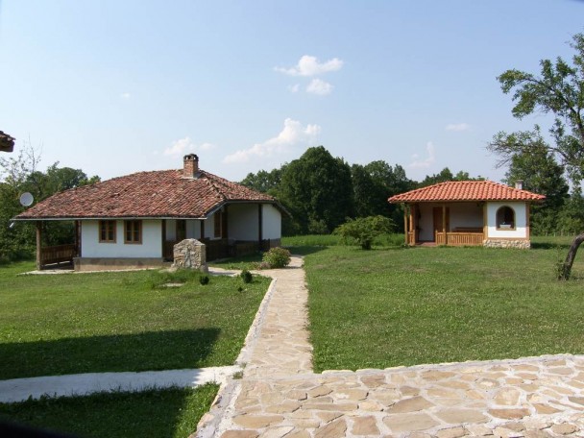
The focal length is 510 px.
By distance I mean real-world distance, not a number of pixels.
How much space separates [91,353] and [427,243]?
78.2 feet

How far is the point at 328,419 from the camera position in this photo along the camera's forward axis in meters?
4.61

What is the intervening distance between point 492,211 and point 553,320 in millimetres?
19092

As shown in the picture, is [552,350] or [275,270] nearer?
[552,350]

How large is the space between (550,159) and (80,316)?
17.0 m

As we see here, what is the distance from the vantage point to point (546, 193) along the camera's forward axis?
43750 mm

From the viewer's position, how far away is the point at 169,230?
875 inches

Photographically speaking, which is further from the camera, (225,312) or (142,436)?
(225,312)

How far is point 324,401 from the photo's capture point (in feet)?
16.5

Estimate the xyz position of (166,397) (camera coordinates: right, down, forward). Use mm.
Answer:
(-1379, 1960, 5570)

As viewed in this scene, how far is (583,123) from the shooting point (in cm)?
1788

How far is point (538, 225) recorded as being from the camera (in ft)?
162

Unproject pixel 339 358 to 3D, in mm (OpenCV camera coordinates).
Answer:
(626, 1839, 6664)

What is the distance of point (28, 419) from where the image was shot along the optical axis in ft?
16.5

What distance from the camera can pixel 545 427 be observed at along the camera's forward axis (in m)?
4.35

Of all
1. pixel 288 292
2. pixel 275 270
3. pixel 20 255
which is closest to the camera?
pixel 288 292

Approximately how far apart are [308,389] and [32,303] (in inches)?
387

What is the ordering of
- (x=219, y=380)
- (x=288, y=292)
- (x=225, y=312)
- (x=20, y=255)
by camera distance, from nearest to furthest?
1. (x=219, y=380)
2. (x=225, y=312)
3. (x=288, y=292)
4. (x=20, y=255)

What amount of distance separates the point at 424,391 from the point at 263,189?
2597 inches

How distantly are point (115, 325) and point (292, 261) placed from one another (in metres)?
12.8

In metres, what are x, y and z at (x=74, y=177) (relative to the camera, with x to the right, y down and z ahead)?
(-32.19, -6.18, 74.94)

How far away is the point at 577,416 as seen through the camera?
15.0ft

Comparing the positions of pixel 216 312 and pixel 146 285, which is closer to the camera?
pixel 216 312
